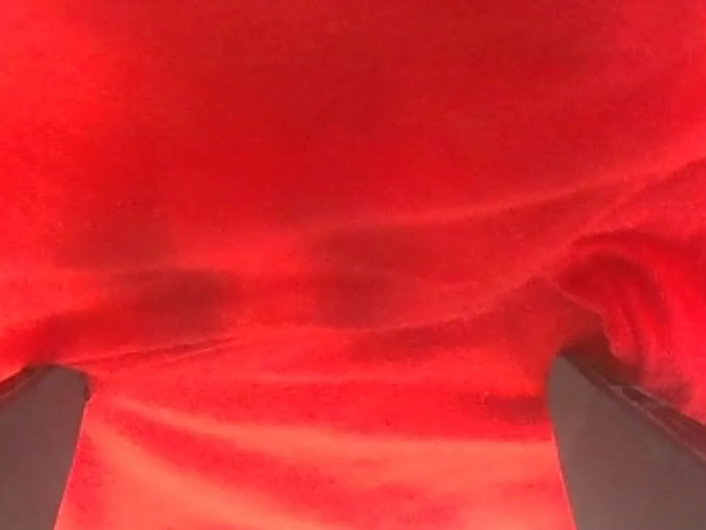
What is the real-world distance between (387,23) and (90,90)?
0.044 m

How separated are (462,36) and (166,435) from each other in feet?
0.312

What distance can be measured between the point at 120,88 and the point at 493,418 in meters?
0.091

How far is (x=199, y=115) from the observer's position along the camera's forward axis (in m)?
0.119

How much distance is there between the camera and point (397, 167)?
4.78 inches

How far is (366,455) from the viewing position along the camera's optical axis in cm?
16.2

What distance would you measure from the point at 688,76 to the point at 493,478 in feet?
0.303

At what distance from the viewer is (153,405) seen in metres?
0.153

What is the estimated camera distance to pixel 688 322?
0.142 meters

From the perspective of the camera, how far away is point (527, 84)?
0.378 ft

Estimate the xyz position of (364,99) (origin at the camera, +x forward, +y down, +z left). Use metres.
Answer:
(0.118, -0.024, -0.002)

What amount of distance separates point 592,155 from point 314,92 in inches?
1.63

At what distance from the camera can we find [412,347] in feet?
0.491

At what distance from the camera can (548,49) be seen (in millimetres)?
113

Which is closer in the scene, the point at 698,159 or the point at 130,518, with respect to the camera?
the point at 698,159

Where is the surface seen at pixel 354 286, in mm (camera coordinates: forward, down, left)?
(135, 4, 0)

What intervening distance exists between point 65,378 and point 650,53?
0.107 metres

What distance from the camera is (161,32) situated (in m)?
0.112

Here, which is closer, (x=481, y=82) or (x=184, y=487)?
(x=481, y=82)

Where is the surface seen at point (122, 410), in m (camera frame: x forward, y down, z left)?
(0.154, 0.028, 0.044)
